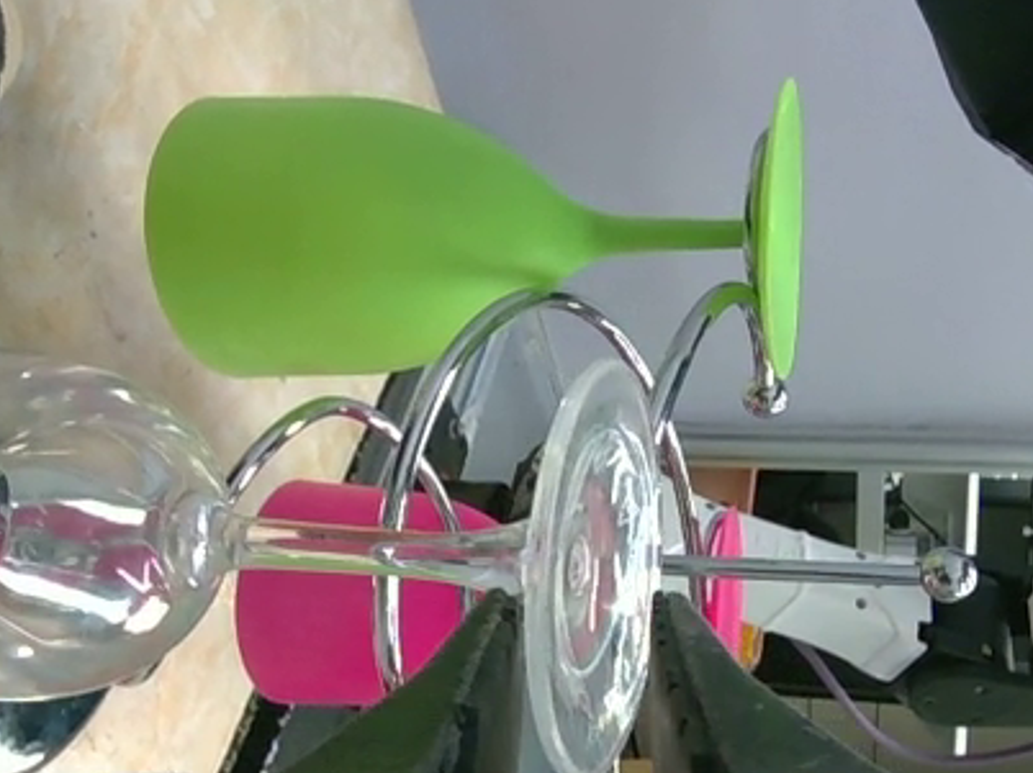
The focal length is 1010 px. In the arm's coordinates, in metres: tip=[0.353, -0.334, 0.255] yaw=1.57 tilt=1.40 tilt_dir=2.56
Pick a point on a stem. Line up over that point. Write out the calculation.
Stem: at (409, 558)
Going straight down, the gripper lands: left of the picture
Gap right in the picture ~ 0.054 m
Gap up in the picture ~ 0.009 m
Picture right, in the arm's axes = (cos(yaw), sin(yaw)) = (cos(1.57), sin(1.57)) = (0.001, 1.000)
Picture up, in the arm's axes = (-sin(yaw), cos(yaw)) = (-1.000, 0.001)
Move = gap right * picture right + gap up * picture up = 0.054 * (0.001, 1.000) + 0.009 * (-1.000, 0.001) = (-0.009, 0.054) m
Goal = tip + move = (0.353, -0.334) + (-0.009, 0.054) = (0.344, -0.280) m
Distance to move = sqrt((-0.009)**2 + 0.054**2) = 0.055 m
Already lined up (within 0.02 m)? 0.055 >= 0.02, so no
